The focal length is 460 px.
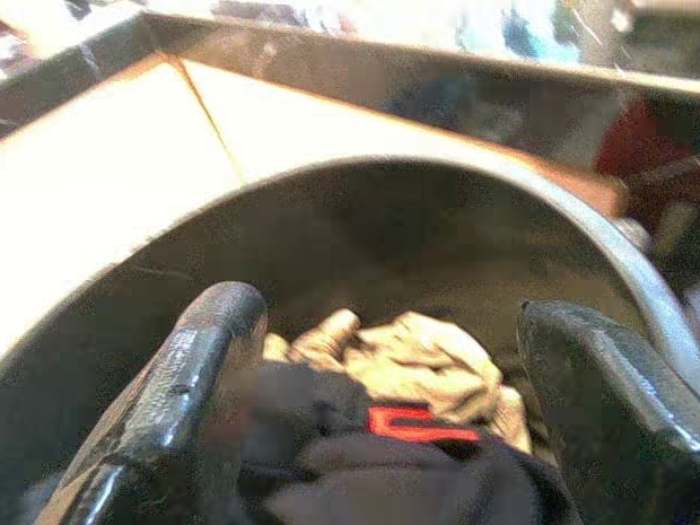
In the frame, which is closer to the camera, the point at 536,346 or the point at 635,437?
the point at 635,437

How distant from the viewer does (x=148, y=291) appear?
279 millimetres

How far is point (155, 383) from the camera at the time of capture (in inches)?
2.51

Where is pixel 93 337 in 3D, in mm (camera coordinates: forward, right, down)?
(260, -145, 42)

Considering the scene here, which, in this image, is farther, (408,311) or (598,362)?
(408,311)

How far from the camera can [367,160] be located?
0.25 m

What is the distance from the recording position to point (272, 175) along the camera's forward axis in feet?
0.89

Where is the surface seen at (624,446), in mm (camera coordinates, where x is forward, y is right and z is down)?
(64, 38, 26)

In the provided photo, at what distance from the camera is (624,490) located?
0.06 metres

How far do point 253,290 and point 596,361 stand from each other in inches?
2.63

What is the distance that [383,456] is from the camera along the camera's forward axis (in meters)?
0.18

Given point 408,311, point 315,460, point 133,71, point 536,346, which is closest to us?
point 536,346

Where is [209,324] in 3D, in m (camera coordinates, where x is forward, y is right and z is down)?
(0.076, -0.023, 0.010)

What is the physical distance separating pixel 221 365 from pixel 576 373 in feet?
0.19

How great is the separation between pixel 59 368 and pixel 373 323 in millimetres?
194

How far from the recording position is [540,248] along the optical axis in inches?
8.67

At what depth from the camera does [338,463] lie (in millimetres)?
188

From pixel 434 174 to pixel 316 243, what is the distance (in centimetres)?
9.7

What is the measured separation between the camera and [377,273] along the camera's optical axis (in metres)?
0.32

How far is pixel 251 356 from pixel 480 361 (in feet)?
0.77

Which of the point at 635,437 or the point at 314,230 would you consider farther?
the point at 314,230

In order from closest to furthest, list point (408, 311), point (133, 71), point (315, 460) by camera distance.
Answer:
point (315, 460) < point (408, 311) < point (133, 71)

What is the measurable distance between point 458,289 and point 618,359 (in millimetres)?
224
